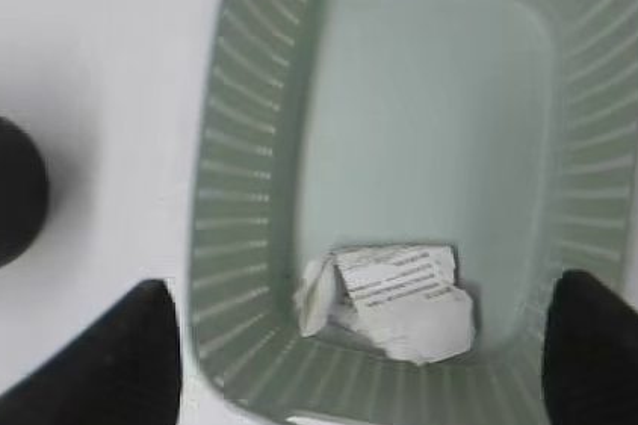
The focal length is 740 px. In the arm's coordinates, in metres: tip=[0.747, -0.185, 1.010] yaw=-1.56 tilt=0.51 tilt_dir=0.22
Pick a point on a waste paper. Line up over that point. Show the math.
Waste paper: pixel (390, 301)
Where the gripper would land: (411, 269)
Gap right in the image ≈ -0.009 m
Gap up in the image ≈ -0.014 m
Image right, in the arm's axes = (cos(yaw), sin(yaw)) = (cos(-1.56), sin(-1.56)) = (0.011, -1.000)
Image up, in the arm's axes = (-sin(yaw), cos(yaw)) = (1.000, 0.011)
Move = gap right × image right + gap up × image up = -0.009 × (0.011, -1.000) + (-0.014) × (1.000, 0.011) = (-0.014, 0.009) m
Target = tip + move = (0.747, -0.185) + (-0.014, 0.009) = (0.733, -0.176) m
Distance to move = √((-0.014)² + 0.009²) = 0.017 m
Lined up to begin with (within 0.02 m)? 0.017 < 0.02, so yes
